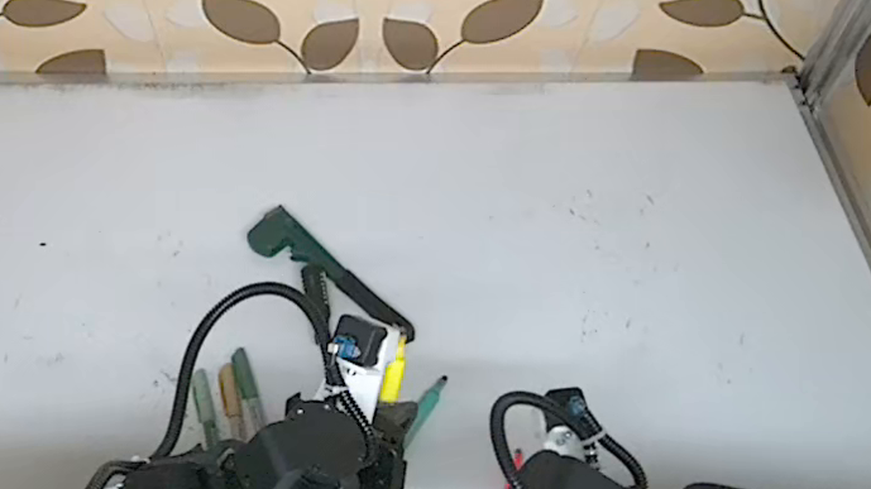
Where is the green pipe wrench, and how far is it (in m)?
(278, 233), 1.055 m
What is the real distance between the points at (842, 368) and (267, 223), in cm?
62.6
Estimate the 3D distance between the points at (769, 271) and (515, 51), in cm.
40.8
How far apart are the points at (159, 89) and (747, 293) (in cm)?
75.3
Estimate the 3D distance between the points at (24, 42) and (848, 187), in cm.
107.3
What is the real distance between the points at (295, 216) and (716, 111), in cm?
57.1
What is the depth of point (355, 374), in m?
0.67
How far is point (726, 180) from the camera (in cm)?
111.9
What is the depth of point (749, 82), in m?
1.22
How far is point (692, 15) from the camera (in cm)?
118.9
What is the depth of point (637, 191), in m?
1.11
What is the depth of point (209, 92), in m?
1.22
